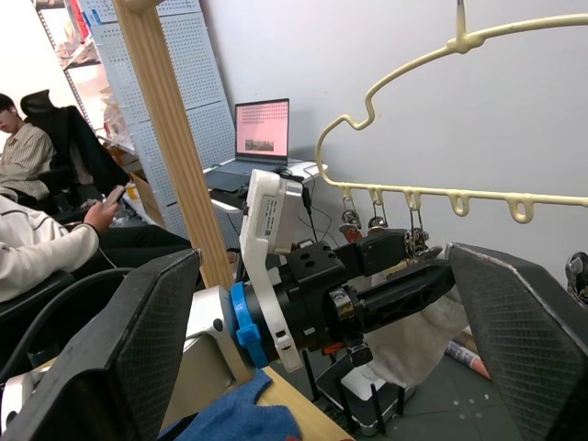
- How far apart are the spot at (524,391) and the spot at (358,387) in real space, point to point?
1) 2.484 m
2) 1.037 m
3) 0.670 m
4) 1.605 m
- 2
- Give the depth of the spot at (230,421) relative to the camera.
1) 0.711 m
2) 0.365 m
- 2
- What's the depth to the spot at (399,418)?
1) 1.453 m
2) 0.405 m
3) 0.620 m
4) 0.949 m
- 4
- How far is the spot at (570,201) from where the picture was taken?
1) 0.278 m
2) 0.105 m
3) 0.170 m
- 3
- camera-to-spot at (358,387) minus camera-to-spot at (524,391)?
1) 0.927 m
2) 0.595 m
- 1
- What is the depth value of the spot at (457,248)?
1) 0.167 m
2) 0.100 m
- 2
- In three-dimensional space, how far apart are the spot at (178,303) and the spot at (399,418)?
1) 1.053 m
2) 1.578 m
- 1
